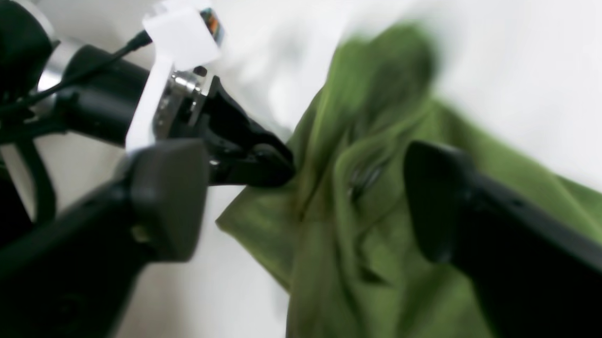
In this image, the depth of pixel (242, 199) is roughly 25.2cm.
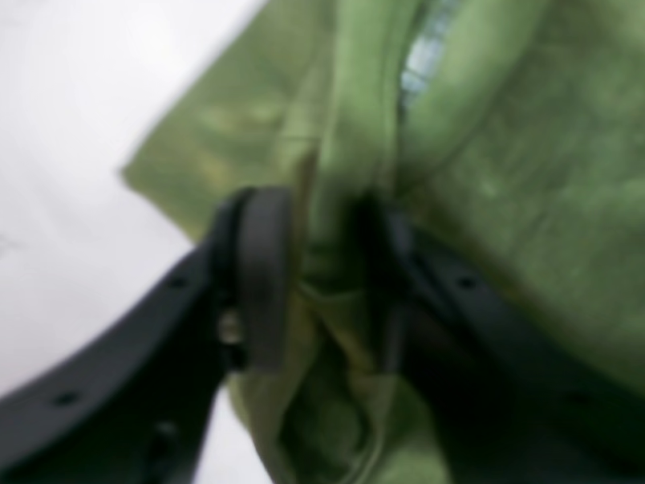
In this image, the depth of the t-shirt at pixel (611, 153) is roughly 10.7cm.
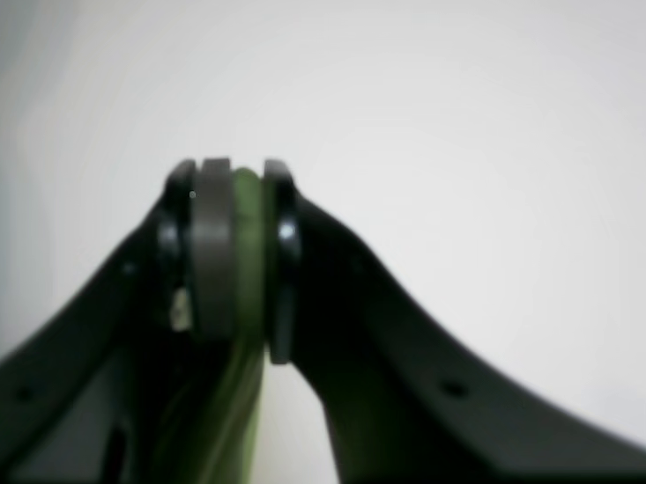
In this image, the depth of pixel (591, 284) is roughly 51.6cm.
